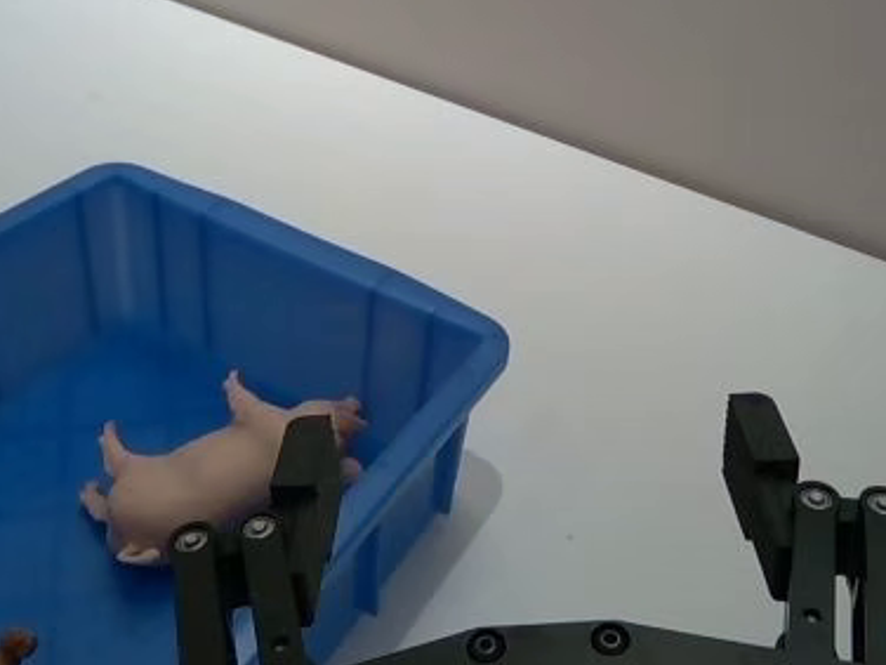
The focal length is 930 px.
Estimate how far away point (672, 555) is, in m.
0.329
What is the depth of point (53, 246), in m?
0.333
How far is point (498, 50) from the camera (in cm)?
58.5
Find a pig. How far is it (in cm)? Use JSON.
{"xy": [213, 477], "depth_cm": 29.4}
